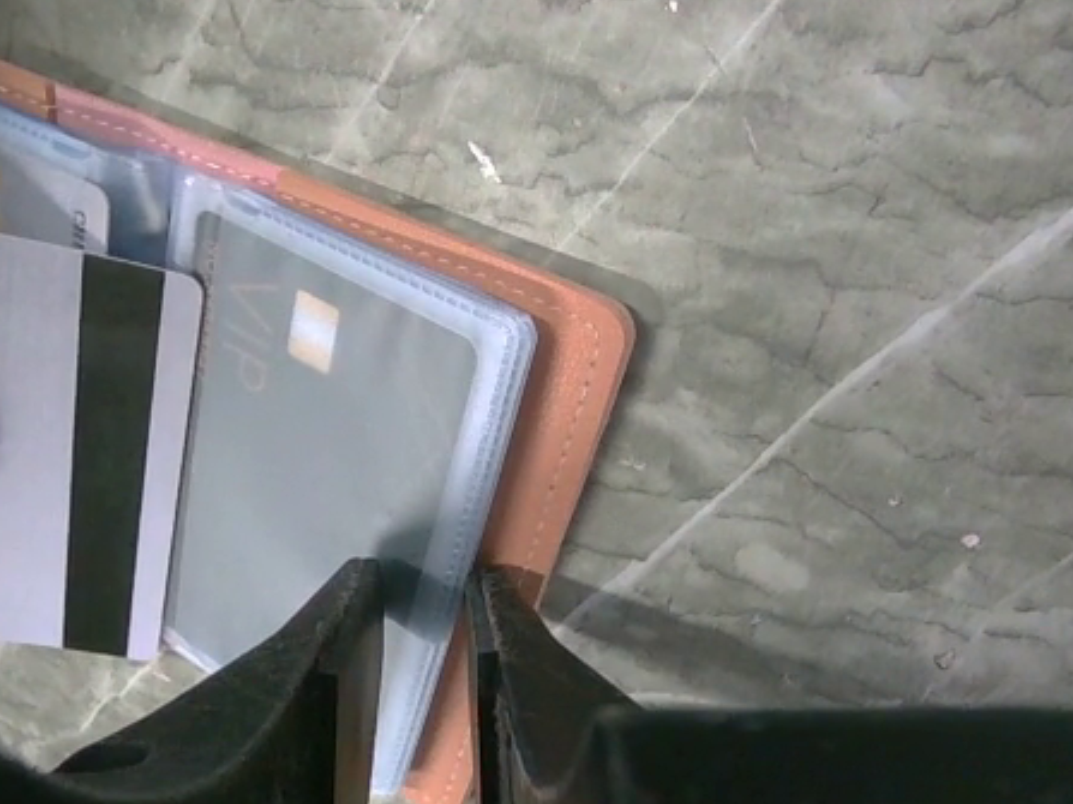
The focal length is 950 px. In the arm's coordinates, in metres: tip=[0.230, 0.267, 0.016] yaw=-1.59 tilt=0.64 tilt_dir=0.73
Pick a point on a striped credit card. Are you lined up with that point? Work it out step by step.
Striped credit card: at (37, 543)
Spot straight below the gripper: (442, 572)
Error right in the picture ≈ -0.078 m
Error up in the picture ≈ -0.008 m (measured in the arm's xy plane; from this camera angle, the point appears above the landing spot)
Picture right, in the arm's axes = (cos(yaw), sin(yaw)) = (cos(-1.59), sin(-1.59)) = (-0.019, -1.000)
Picture up, in the arm's axes = (-sin(yaw), cos(yaw)) = (1.000, -0.019)
Move = error right × picture right + error up × picture up = -0.078 × (-0.019, -1.000) + (-0.008) × (1.000, -0.019) = (-0.007, 0.078) m
New position = tip + move = (0.230, 0.267) + (-0.007, 0.078) = (0.223, 0.345) m
Length of the move = √((-0.007)² + 0.078²) = 0.078 m
Lined up (within 0.02 m)? 0.078 ≥ 0.02, so no
